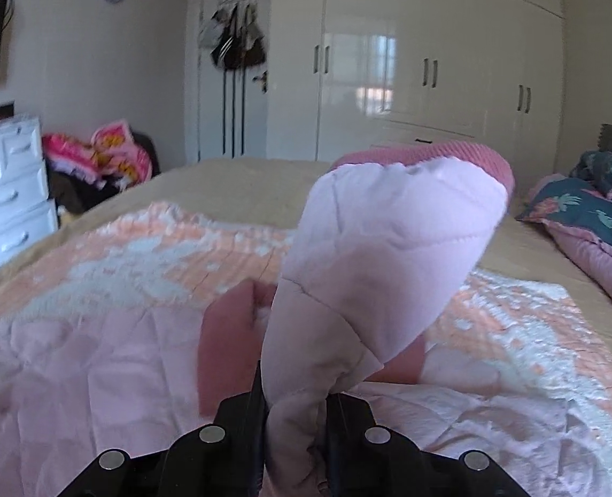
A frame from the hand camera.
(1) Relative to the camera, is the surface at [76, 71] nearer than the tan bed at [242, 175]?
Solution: No.
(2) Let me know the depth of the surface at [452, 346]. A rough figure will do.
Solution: Its depth is about 0.4 m.
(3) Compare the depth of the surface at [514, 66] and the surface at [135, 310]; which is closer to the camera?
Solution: It's the surface at [135, 310].
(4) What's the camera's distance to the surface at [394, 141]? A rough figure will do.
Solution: I'd say 2.4 m.
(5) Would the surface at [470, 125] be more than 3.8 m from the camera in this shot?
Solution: No.
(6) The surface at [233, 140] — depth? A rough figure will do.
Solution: It's about 3.1 m away.
